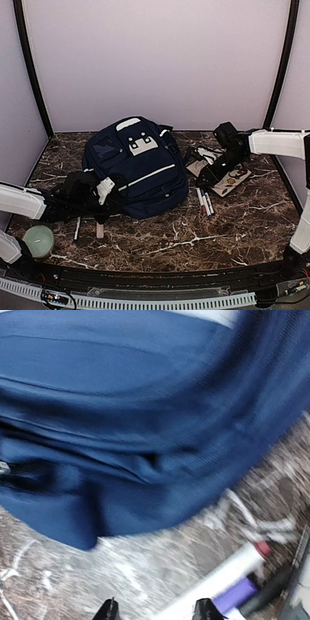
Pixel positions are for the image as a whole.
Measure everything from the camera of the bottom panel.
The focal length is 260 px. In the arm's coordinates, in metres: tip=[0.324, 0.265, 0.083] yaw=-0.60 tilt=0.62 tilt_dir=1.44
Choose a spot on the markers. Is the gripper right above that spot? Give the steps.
Markers: at (202, 589)
Going straight down, the gripper lands at: (192, 570)
Offset right in the picture ≈ 0.008 m
Offset up in the picture ≈ -0.012 m
Picture right, in the arm's axes = (cos(yaw), sin(yaw)) = (cos(-0.60), sin(-0.60)) = (0.825, -0.565)
Picture up, in the arm's axes = (-sin(yaw), cos(yaw)) = (0.565, 0.825)
Move = offset right × picture right + offset up × picture up = 0.008 × (0.825, -0.565) + (-0.012) × (0.565, 0.825) = (0.000, -0.014) m
Target = tip + move = (0.324, 0.265) + (0.000, -0.014) = (0.324, 0.251) m
Length of the move = √(0.000² + (-0.014)²) = 0.014 m
Lined up (within 0.02 m)? 0.014 < 0.02, so yes
